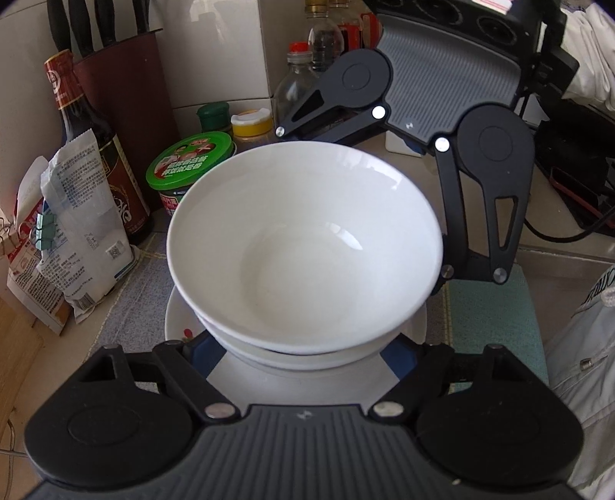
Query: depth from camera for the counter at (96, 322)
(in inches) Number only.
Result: 9.1
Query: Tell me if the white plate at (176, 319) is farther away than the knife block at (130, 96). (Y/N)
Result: N
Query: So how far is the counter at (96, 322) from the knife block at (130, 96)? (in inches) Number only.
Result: 9.8
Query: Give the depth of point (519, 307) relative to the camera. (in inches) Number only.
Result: 8.4
